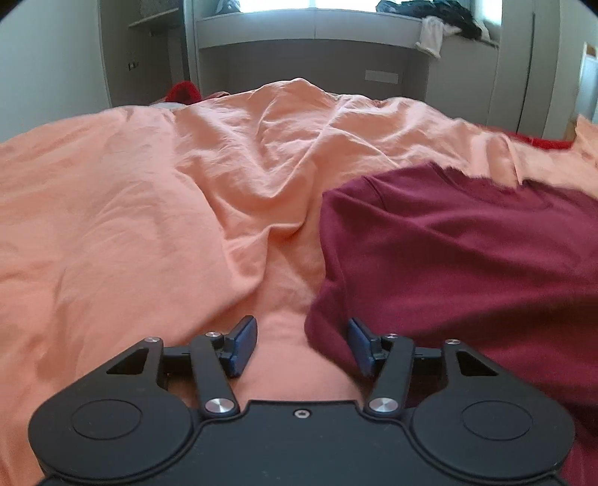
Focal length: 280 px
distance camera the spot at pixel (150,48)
129.2 centimetres
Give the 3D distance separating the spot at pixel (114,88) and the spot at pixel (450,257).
184.6 centimetres
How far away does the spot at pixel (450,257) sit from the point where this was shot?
17.0 centimetres
